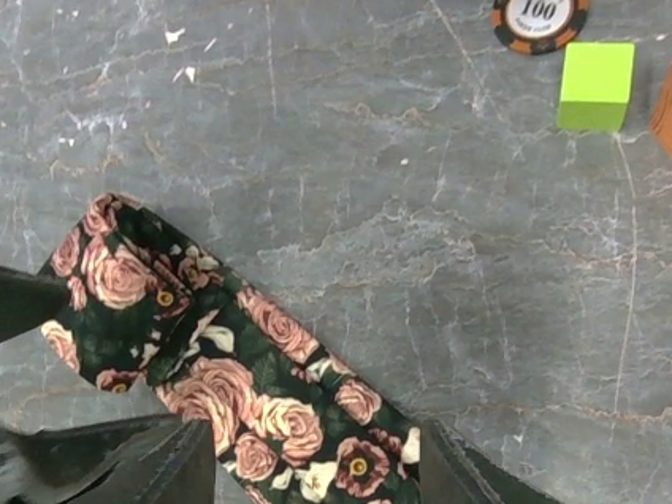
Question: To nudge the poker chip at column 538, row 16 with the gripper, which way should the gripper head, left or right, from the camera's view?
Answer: right

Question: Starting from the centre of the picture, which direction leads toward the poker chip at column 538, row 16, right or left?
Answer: right

